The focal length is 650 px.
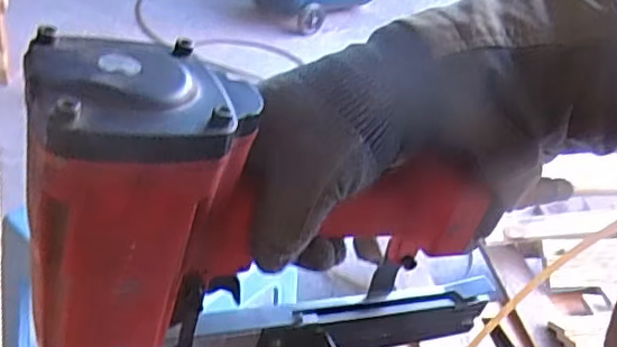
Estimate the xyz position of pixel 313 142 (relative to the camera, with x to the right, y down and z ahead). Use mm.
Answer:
(2, -15, 307)

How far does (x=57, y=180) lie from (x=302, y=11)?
2155 mm

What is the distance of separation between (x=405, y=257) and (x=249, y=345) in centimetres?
11.4

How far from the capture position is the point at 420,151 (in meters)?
0.35

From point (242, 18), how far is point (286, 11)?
158 mm

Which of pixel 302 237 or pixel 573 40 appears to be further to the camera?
pixel 573 40

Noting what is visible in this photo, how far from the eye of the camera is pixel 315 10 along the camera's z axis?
2.34 m

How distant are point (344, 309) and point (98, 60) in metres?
0.25

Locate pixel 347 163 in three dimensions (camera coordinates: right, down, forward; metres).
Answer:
(0.018, -0.005, 0.309)

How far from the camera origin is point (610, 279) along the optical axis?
1274mm

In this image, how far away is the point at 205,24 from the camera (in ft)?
7.12

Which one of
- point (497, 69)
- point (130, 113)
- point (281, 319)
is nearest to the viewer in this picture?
point (130, 113)

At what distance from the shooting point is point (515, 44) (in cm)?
34.8

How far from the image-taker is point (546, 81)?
363mm

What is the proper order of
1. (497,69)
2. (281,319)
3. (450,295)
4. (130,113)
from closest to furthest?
(130,113) → (497,69) → (281,319) → (450,295)

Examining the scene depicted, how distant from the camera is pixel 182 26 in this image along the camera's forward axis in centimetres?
211.9

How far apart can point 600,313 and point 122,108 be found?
1.21 m

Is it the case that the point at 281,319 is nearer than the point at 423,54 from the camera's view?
No

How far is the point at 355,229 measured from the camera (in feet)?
1.20

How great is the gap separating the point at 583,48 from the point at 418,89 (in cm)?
10.5

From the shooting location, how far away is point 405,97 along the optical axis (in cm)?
33.5

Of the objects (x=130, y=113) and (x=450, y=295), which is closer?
(x=130, y=113)

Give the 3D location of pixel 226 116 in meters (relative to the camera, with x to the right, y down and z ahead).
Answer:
(-0.033, -0.022, 0.259)
